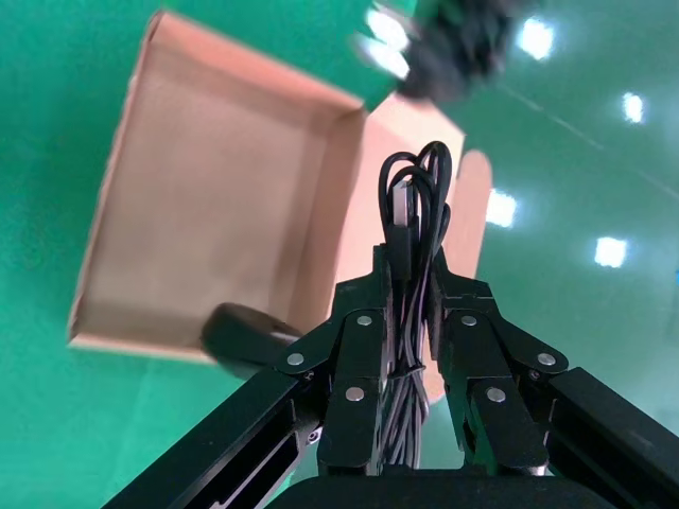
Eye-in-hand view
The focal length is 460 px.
Pixel (81,189) lies at roughly 35.2 centimeters from the camera.
From the lens, the box located at (214,212) is about 39.3 centimeters away.
Of pixel (84,386) and pixel (492,425), the camera is closer to pixel (492,425).
